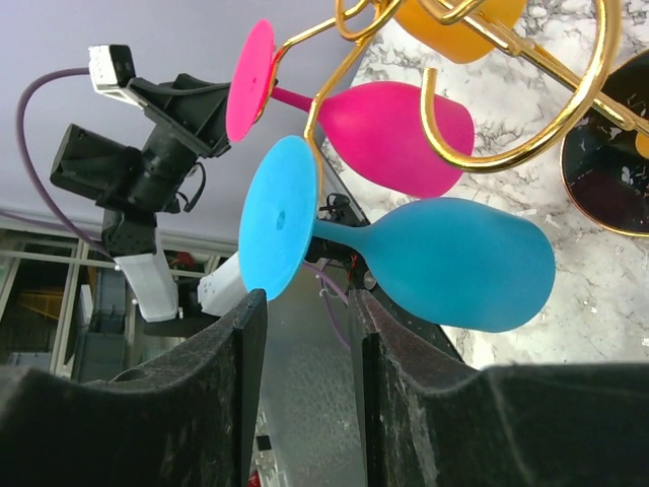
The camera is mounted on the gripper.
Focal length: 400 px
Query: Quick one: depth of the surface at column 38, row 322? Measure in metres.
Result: about 2.22 metres
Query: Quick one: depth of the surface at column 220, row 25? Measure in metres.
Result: about 0.65 metres
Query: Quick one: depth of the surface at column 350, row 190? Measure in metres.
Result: about 0.70 metres
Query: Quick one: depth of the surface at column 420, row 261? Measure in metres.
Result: about 0.21 metres
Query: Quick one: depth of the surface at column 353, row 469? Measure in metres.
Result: about 0.57 metres
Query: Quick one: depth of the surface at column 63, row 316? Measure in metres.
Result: about 2.20 metres
